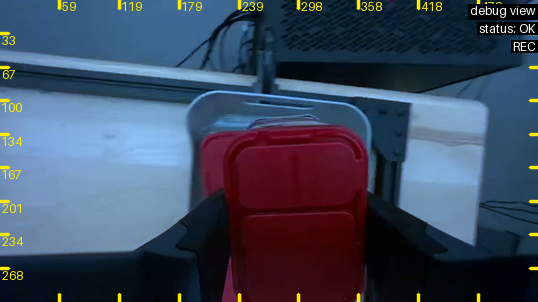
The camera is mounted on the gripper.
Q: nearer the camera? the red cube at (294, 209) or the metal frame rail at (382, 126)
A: the red cube
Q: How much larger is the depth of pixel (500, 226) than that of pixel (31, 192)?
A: 84.4 cm
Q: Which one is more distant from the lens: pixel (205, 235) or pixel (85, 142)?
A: pixel (85, 142)
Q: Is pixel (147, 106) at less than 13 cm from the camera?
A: nope
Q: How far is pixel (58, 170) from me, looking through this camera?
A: 25.2 cm
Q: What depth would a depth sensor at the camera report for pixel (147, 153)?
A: 26.2 cm
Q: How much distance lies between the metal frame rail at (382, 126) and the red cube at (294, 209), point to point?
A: 20.5 cm
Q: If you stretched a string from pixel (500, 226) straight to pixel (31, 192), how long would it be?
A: 145.5 cm
